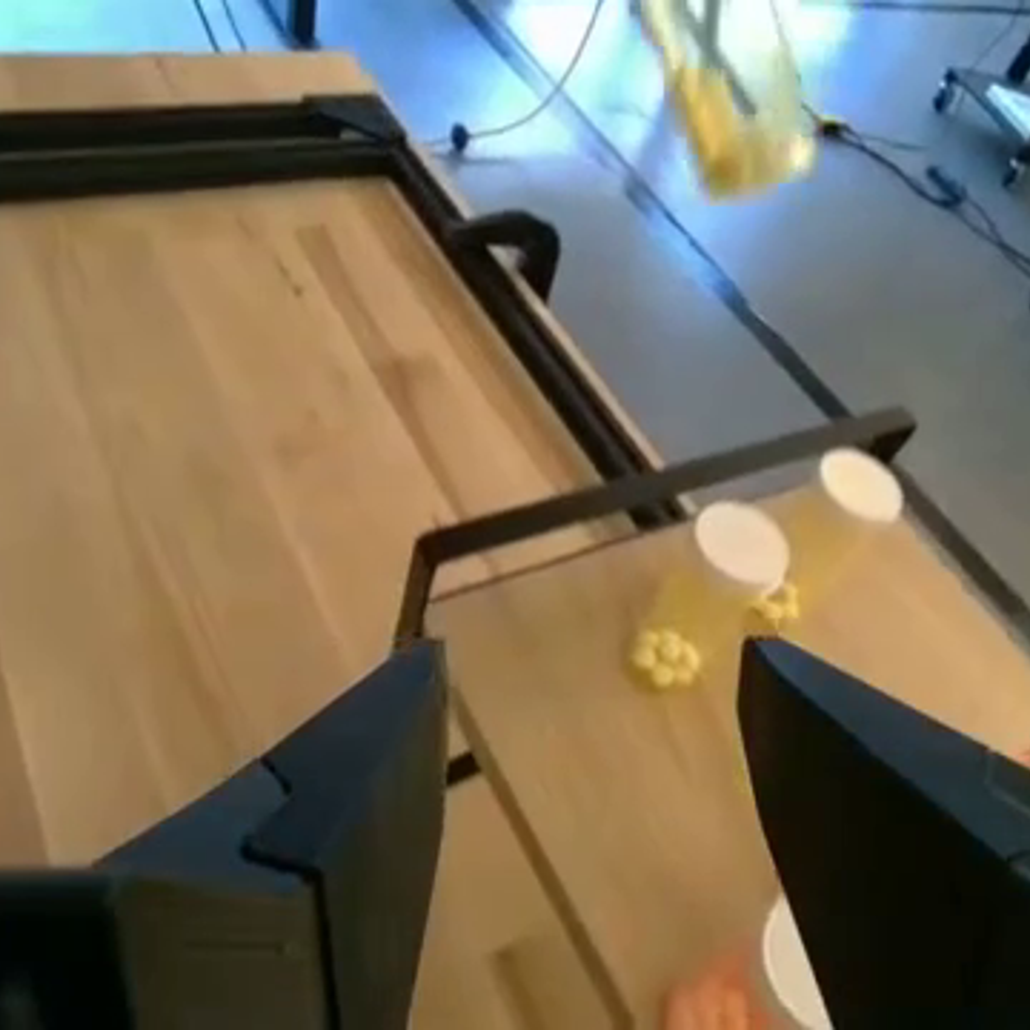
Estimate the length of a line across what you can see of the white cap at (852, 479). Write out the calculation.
True span: about 2.7 cm
Edge pixels: (822, 456), (900, 514)
Span in the image = sqrt((900 - 822)^2 + (514 - 456)^2) = 97 px
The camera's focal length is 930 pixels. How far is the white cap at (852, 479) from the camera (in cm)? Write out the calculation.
Distance = focal length * true span / span in the image = 930 * 2.7 / 97 = 25.9 cm
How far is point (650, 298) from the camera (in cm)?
216.7
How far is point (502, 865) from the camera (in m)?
0.386
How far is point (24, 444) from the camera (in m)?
0.458
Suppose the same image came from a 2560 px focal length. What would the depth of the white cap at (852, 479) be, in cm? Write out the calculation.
Distance = focal length * true span / span in the image = 2560 * 2.7 / 97 = 71.3 cm
